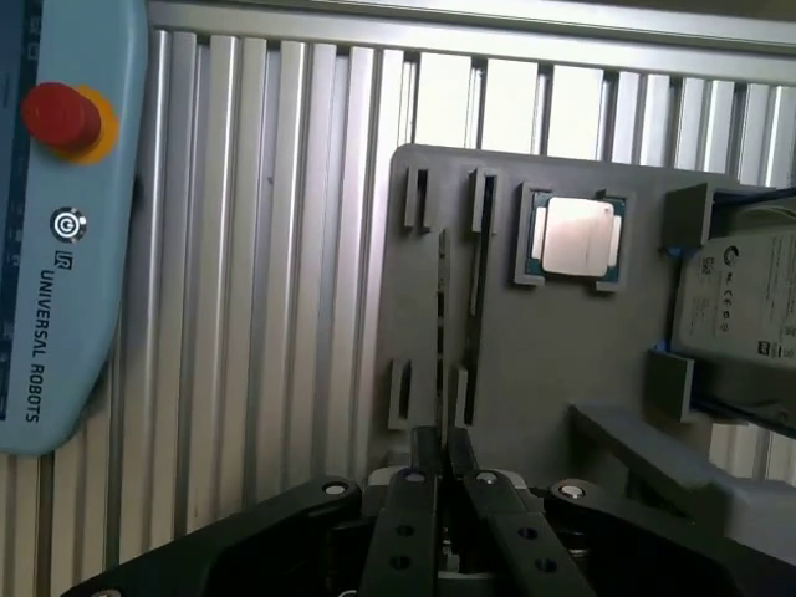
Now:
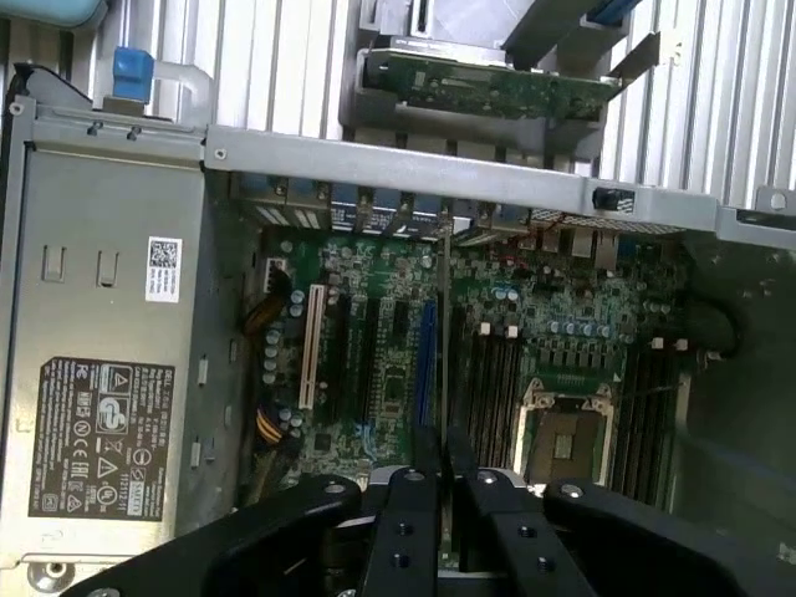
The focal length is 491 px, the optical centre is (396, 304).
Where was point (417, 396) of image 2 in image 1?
out of view
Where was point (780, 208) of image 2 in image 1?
out of view
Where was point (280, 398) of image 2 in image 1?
out of view
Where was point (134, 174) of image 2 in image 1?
out of view
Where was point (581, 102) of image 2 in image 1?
hidden
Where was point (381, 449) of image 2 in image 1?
out of view
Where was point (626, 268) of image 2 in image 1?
out of view
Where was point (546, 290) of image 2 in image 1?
out of view
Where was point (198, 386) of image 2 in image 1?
out of view
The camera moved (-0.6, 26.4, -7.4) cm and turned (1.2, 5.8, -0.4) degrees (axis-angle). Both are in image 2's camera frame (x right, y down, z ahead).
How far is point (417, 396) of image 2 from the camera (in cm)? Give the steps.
Match in image 1: out of view, so can't triangulate
Depth ~ 35.5 cm
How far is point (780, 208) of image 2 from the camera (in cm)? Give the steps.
Match in image 1: out of view, so can't triangulate
Depth ~ 24.6 cm
